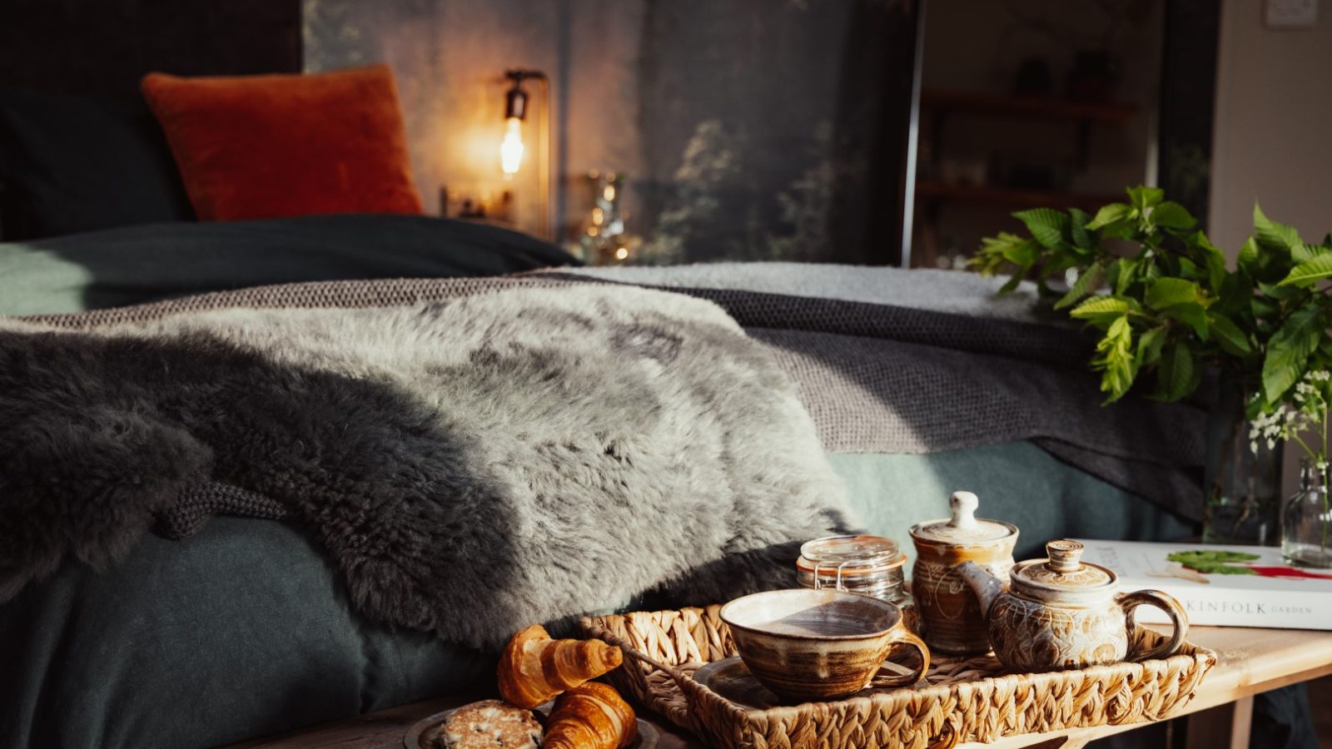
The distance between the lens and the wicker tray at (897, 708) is 134 centimetres.
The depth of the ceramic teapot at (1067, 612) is 142 centimetres.
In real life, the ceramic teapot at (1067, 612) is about 16 centimetres long.
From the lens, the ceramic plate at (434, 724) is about 133 centimetres away.
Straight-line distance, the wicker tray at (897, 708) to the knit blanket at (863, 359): 55 centimetres.
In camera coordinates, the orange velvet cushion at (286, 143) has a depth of 285 centimetres.
